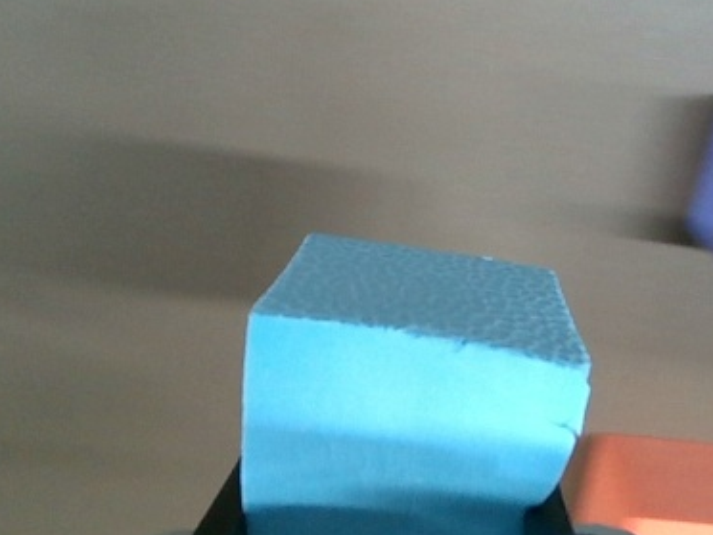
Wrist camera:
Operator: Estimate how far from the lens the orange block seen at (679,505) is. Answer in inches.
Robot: 11.9 inches
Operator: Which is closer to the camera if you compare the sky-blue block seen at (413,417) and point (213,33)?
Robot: the sky-blue block seen at (413,417)
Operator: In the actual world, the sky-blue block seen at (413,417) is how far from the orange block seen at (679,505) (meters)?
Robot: 0.233 meters
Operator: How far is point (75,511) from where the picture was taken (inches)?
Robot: 15.2 inches
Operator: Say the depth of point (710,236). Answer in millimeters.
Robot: 276 millimeters
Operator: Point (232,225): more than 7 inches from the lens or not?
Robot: yes
